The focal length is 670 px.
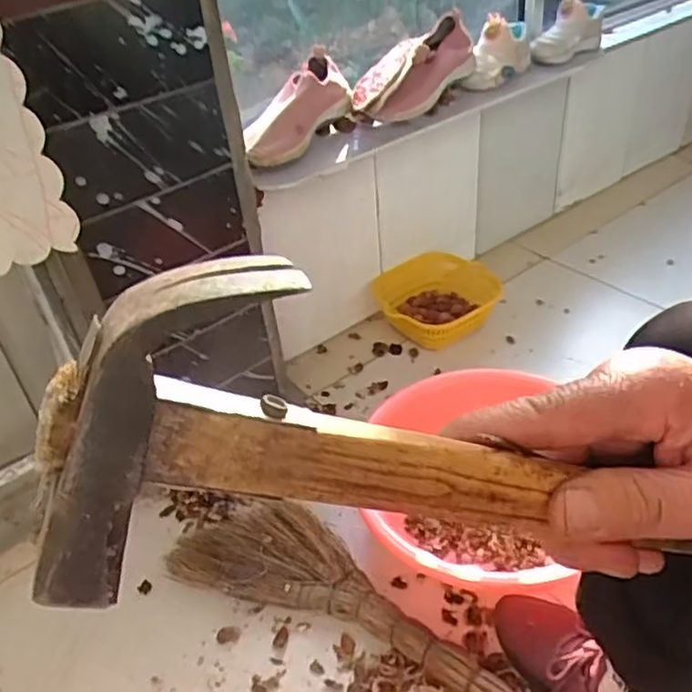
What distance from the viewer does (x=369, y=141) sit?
44.05 inches

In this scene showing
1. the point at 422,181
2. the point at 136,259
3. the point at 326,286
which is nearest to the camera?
the point at 136,259

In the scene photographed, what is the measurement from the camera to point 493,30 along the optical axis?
1.12m

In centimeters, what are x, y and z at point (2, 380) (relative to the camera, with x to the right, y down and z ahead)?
(-47.8, 4.8, 93.8)

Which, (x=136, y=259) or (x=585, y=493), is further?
(x=136, y=259)

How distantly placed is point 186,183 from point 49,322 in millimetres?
299

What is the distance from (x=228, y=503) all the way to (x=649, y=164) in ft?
4.22

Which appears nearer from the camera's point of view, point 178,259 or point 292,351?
point 178,259

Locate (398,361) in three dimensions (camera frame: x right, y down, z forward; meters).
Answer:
(0.092, 0.028, 1.186)

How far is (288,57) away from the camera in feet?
3.52

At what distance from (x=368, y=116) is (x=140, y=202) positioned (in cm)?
43.9

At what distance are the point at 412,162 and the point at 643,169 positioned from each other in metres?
0.68

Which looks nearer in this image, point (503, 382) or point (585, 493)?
point (585, 493)

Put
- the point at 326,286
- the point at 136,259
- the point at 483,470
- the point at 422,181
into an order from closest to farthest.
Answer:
1. the point at 483,470
2. the point at 136,259
3. the point at 326,286
4. the point at 422,181

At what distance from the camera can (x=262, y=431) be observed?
169mm

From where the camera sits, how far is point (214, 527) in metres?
0.92

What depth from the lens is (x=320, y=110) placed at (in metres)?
0.99

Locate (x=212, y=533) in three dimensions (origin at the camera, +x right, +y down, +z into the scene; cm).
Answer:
(-17.6, 24.7, 89.1)

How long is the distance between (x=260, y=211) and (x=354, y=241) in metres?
0.19

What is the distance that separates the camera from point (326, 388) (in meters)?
1.15

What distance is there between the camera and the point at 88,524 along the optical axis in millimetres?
157

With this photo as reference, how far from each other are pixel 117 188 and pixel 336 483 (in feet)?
2.11

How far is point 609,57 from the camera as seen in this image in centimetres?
135.7
